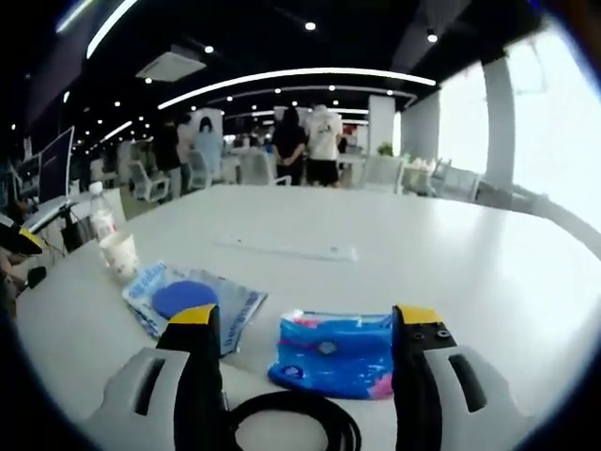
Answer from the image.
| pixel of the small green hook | can't see any small green hook |
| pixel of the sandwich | no sandwich in view |
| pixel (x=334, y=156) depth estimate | 2.42 m |
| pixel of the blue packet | (x=333, y=354) |
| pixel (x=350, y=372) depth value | 0.14 m |
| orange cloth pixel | orange cloth not found |
